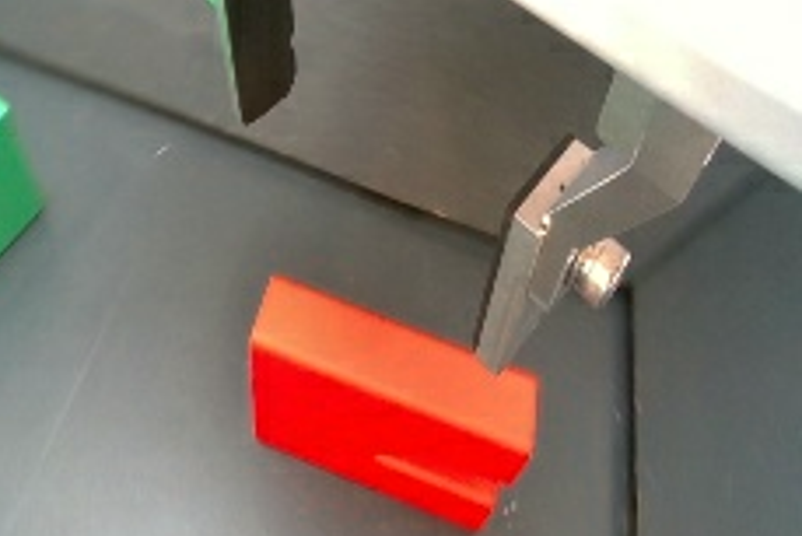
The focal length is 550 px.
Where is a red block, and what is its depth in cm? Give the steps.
Location: (408, 415)
Edges: (253, 356), (527, 462)
Size in the image = √((527 - 253)² + (462 - 356)²) = 294 px
Real size ≈ 9.9 cm
Depth = focal length · real size / size in the image = 550 · 9.9 / 294 = 18.5 cm
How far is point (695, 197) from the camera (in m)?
0.277
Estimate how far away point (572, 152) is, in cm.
11.7
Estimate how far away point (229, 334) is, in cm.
26.3
